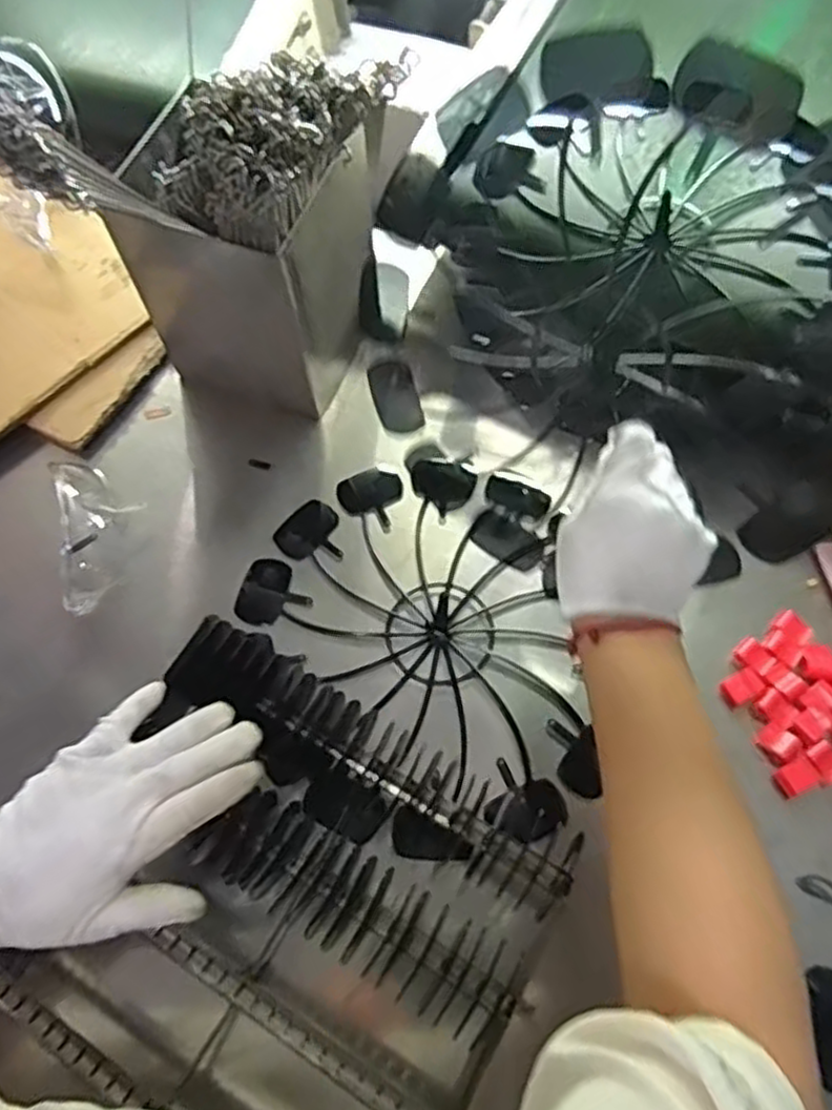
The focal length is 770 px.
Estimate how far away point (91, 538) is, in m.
0.65
